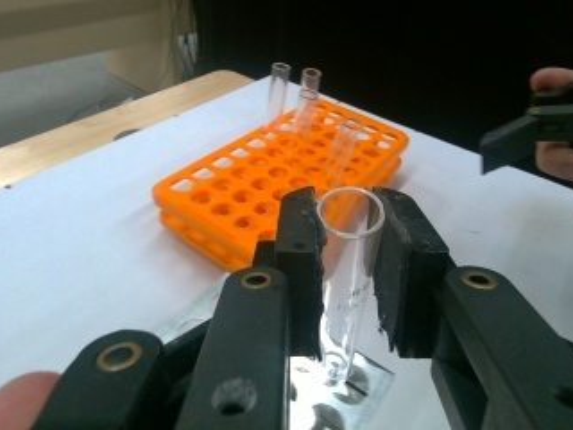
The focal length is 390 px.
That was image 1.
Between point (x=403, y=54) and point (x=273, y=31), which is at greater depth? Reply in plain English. It would be point (x=273, y=31).
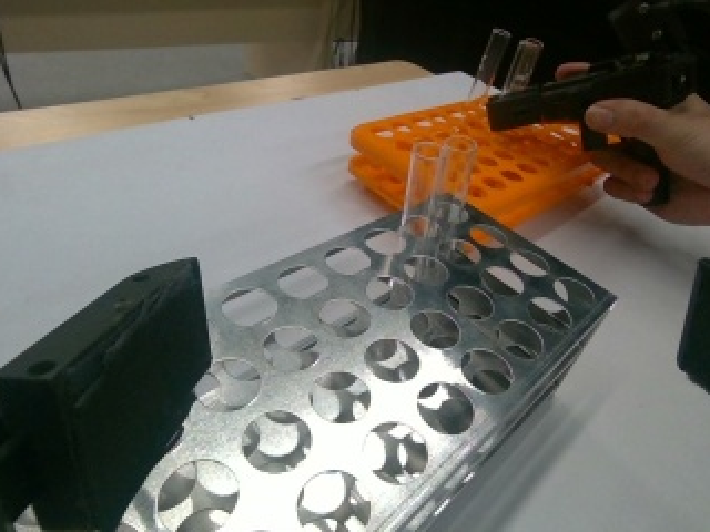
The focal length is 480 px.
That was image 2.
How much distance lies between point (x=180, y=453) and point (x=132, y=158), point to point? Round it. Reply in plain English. I get 30cm.
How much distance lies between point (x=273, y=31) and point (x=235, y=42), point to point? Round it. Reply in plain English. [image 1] Just about 17cm.
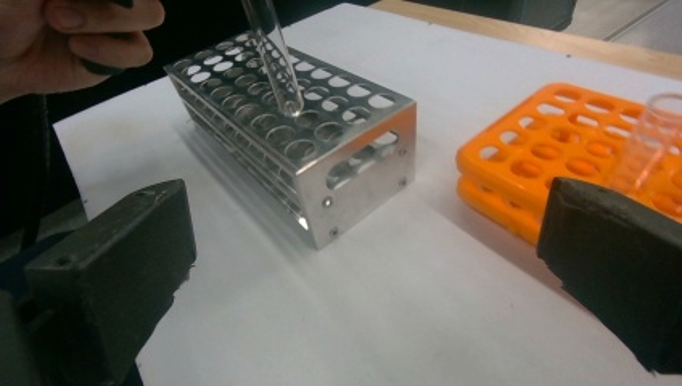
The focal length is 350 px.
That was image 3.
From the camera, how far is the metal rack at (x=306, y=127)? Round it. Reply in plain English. It's 23cm away.
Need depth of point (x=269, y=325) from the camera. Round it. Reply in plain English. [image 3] About 21cm from the camera.
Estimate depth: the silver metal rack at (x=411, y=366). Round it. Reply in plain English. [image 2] 16cm or so.
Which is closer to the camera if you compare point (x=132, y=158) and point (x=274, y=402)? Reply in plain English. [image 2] Point (x=274, y=402), by the look of it.
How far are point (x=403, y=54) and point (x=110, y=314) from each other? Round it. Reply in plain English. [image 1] Roughly 104cm in a straight line.
